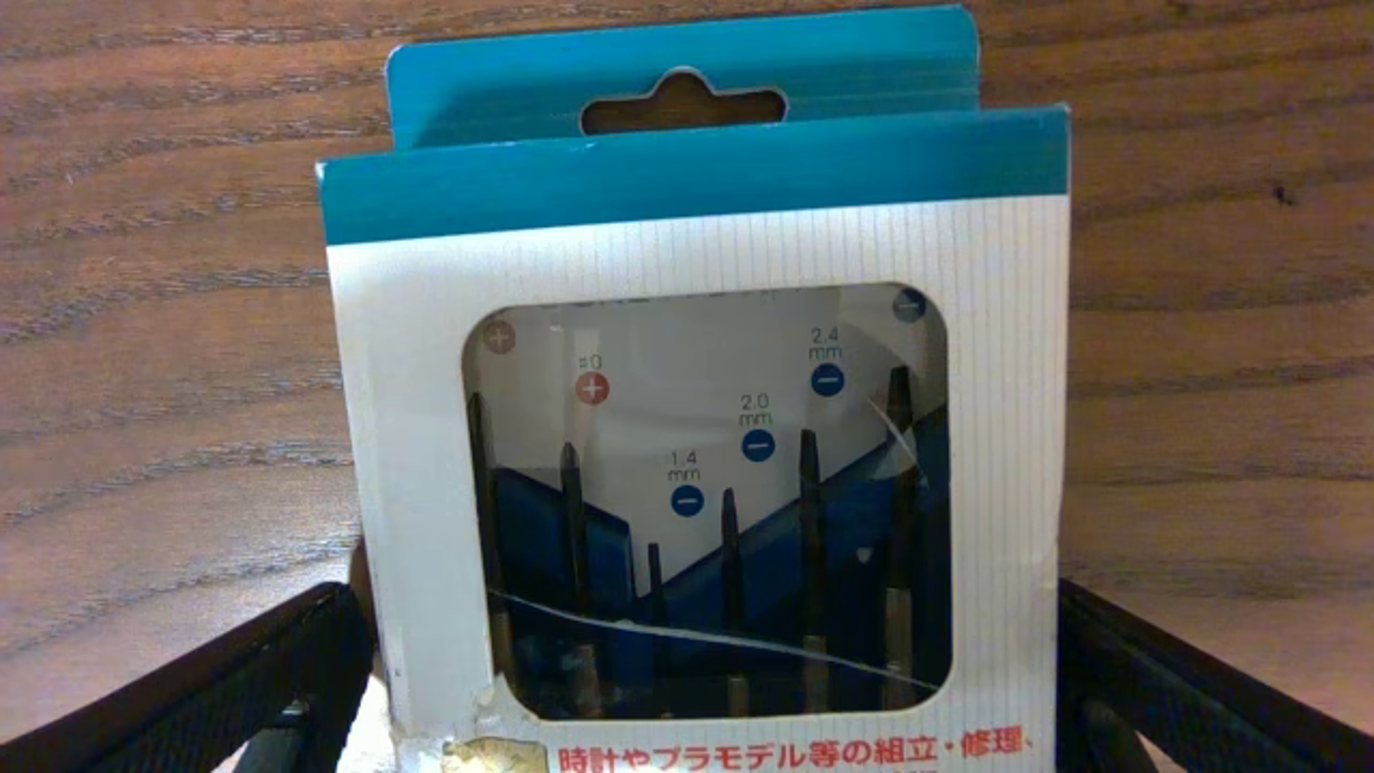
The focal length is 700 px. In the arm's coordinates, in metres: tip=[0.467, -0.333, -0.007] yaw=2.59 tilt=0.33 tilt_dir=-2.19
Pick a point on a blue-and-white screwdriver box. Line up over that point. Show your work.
Blue-and-white screwdriver box: at (703, 336)
Where the gripper would land: (679, 639)
Offset right in the picture ≈ 0.003 m
Offset up in the picture ≈ 0.042 m
Picture right, in the arm's axes = (cos(yaw), sin(yaw)) = (cos(2.59), sin(2.59)) = (-0.852, 0.524)
Picture up, in the arm's axes = (-sin(yaw), cos(yaw)) = (-0.524, -0.852)
Move = offset right × picture right + offset up × picture up = 0.003 × (-0.852, 0.524) + 0.042 × (-0.524, -0.852) = (-0.025, -0.034) m
Target = tip + move = (0.467, -0.333) + (-0.025, -0.034) = (0.442, -0.367) m
Distance to move = √((-0.025)² + (-0.034)²) = 0.042 m
Already lined up (within 0.02 m)? 0.042 ≥ 0.02, so no
